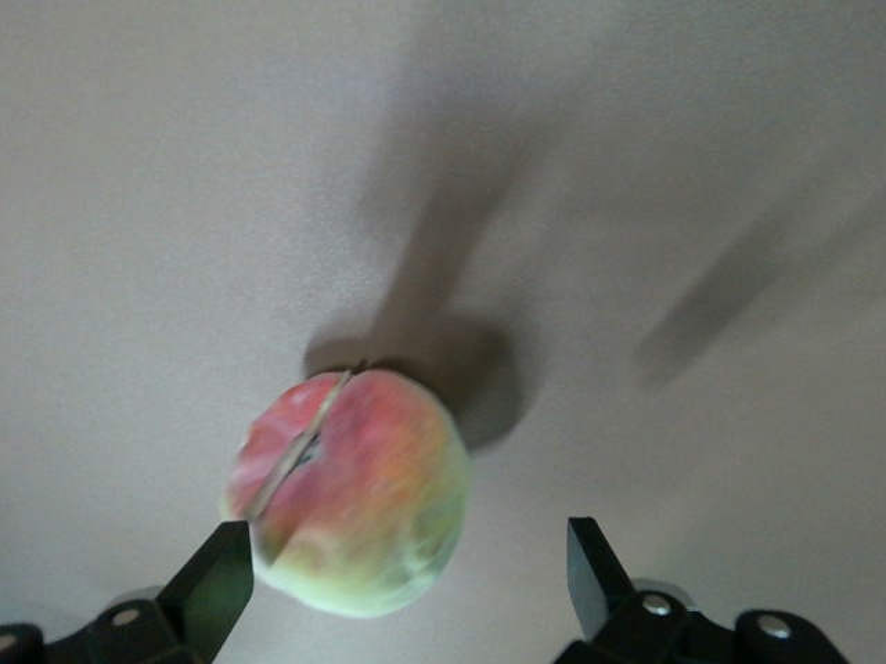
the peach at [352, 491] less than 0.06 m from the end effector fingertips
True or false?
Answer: true
